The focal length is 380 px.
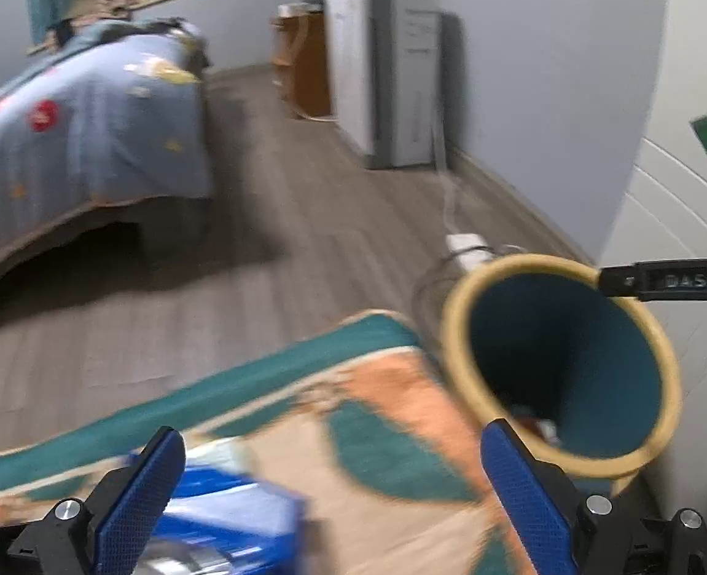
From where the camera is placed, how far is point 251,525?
0.595 feet

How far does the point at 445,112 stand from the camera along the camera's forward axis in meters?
1.118

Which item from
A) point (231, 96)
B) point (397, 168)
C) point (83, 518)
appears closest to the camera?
point (83, 518)

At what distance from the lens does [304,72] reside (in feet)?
4.738

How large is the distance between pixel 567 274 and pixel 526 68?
0.617 m

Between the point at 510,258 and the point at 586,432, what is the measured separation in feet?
0.857

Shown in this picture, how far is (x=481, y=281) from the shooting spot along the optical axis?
1.209 ft

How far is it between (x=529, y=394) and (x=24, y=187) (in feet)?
3.516

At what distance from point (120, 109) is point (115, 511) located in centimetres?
78.2

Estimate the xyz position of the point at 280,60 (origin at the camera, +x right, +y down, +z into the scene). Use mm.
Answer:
(-332, -1097, 1562)

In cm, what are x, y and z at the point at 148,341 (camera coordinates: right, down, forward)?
(-40.2, 9.9, 66.0)

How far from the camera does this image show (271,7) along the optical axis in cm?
240.9

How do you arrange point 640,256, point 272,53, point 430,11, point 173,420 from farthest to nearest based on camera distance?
point 272,53, point 430,11, point 640,256, point 173,420

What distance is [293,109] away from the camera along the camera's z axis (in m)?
1.661

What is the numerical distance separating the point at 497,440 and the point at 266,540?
0.155 metres

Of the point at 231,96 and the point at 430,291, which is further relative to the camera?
the point at 231,96

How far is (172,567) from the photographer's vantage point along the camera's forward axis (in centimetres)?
17.7

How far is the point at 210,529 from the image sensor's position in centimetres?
17.5

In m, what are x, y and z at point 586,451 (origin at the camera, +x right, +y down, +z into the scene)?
(0.310, 0.205, 0.395)

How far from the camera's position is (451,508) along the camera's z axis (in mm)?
227

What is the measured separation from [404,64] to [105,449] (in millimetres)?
1107

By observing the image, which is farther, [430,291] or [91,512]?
[430,291]
